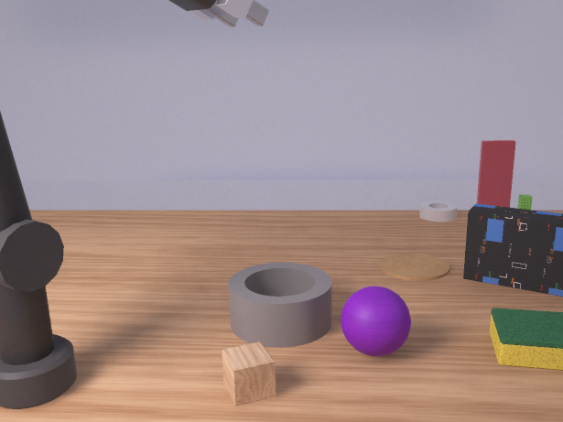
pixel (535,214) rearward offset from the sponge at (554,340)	16.5 cm
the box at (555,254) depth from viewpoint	67.9 cm
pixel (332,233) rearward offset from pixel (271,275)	26.0 cm
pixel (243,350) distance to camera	51.2 cm
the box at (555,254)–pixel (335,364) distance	30.8 cm
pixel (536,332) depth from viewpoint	54.7 cm
